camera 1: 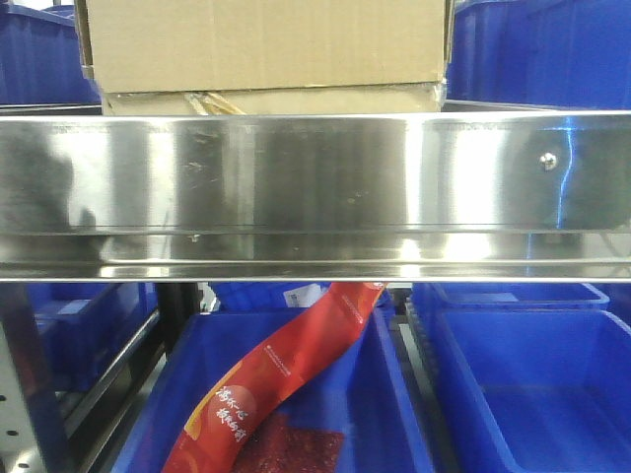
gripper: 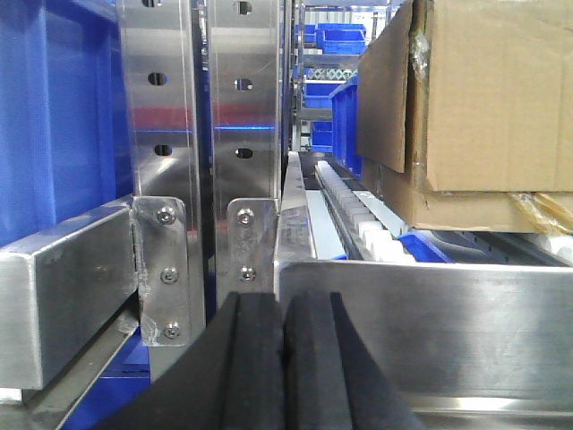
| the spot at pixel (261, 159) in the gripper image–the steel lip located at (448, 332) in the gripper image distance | 16.8 cm |
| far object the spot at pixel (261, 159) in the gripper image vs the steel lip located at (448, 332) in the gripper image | The spot at pixel (261, 159) in the gripper image |
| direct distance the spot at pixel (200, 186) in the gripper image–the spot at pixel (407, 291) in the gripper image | 17.5 cm |
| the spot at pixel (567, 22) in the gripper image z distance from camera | 32.1 cm |
